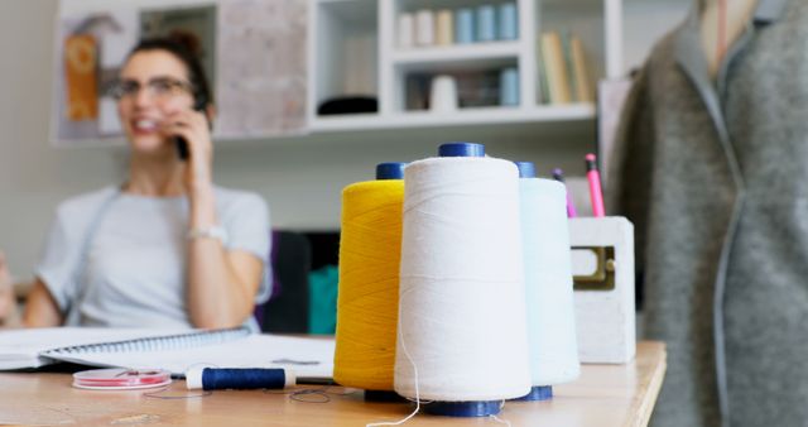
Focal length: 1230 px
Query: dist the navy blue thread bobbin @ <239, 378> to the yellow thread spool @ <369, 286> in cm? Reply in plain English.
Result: Estimated: 13.1 cm.
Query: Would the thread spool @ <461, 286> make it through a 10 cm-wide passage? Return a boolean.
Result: true
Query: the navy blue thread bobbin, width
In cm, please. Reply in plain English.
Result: Maybe 1.4 cm.
